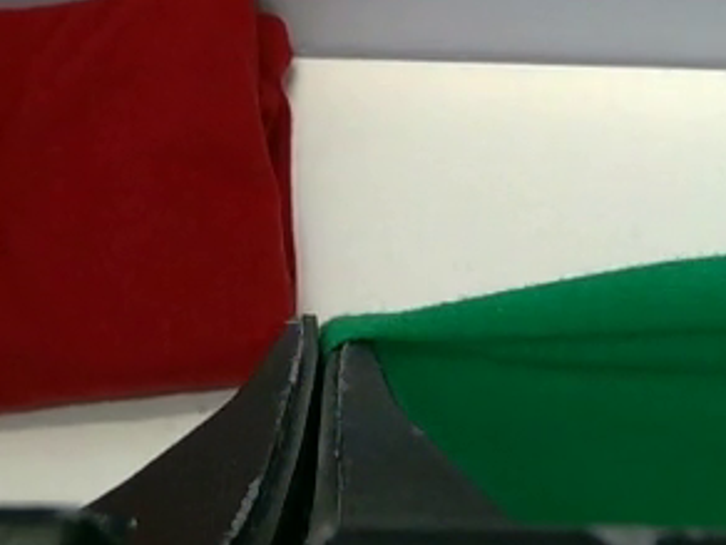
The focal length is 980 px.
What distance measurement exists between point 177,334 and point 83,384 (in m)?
0.037

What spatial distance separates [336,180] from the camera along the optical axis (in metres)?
0.425

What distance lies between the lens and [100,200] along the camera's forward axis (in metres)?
0.369

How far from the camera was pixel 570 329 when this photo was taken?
5.19 inches

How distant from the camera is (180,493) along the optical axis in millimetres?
83

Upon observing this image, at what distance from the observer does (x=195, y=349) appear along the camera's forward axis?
340 mm

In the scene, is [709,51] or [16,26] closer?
[16,26]

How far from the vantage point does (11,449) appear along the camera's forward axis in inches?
13.64

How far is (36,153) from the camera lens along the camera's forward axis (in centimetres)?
38.5

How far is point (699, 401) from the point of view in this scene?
13.7 cm

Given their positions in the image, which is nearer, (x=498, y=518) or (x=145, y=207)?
(x=498, y=518)

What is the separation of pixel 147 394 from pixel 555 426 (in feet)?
0.773

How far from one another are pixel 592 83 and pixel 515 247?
0.366 feet

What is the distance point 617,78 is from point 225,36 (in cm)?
19.1

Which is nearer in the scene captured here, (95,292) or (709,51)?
(95,292)

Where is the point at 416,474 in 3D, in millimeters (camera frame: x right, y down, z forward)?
(5, 18, 88)

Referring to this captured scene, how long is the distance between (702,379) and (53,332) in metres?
0.255

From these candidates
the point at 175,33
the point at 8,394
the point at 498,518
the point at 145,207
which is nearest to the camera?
the point at 498,518

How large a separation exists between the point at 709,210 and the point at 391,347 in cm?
32.1

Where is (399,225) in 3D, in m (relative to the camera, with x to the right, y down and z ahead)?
(0.015, -0.020, 0.409)

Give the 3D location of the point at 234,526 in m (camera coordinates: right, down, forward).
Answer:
(-0.010, 0.019, 0.075)

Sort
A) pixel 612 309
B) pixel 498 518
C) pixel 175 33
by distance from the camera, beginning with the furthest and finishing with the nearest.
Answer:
pixel 175 33 > pixel 612 309 > pixel 498 518

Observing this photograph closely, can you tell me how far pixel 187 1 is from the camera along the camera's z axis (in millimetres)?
413
